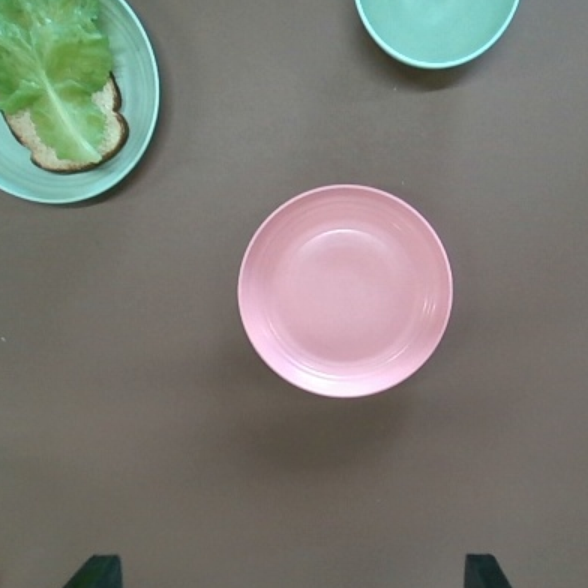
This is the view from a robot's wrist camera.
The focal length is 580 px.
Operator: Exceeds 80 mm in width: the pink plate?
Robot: Yep
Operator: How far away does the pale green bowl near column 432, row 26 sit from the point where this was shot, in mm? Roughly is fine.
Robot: Around 498 mm
